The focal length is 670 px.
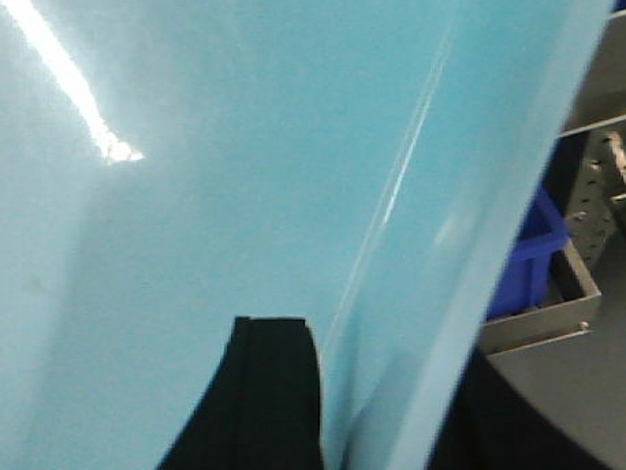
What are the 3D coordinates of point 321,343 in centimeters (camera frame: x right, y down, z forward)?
(0.2, 2.7, 17.2)

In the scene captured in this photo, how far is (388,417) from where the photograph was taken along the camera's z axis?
3.52 inches

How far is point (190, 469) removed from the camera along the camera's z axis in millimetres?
77

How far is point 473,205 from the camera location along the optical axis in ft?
0.34

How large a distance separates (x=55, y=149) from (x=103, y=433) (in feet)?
0.24

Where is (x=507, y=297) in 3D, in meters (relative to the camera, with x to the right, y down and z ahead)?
(0.264, 0.084, 0.922)

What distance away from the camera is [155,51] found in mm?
167

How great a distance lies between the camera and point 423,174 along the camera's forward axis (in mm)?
145

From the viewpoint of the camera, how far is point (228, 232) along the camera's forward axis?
175 mm

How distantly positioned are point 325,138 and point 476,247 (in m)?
0.08

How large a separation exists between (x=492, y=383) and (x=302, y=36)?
0.11 metres

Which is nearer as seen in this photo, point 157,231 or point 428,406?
point 428,406

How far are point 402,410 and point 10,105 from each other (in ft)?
0.44

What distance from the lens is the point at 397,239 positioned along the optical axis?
0.15 metres

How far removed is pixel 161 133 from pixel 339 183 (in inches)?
1.83

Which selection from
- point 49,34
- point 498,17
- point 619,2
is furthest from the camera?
point 619,2

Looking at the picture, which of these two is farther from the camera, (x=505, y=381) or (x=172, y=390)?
(x=172, y=390)

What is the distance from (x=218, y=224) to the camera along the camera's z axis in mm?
175

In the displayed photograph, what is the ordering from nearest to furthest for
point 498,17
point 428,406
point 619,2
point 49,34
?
1. point 428,406
2. point 498,17
3. point 49,34
4. point 619,2

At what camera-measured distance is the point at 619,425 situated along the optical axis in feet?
3.60

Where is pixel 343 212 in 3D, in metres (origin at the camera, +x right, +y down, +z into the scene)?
(0.008, -0.006, 0.169)

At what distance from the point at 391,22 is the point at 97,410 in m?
0.12

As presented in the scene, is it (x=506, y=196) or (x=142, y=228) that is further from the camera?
(x=142, y=228)
